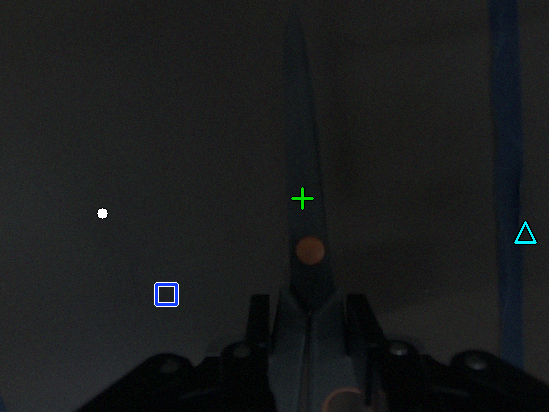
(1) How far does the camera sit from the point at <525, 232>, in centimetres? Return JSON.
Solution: {"value_cm": 15.9}
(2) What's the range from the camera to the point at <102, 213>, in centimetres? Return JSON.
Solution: {"value_cm": 16.2}
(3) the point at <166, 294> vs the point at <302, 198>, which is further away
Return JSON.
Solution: {"value": "point at <166, 294>"}
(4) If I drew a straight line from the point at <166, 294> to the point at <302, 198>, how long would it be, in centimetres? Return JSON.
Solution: {"value_cm": 7.5}
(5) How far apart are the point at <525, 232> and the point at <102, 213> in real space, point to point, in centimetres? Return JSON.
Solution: {"value_cm": 17.1}
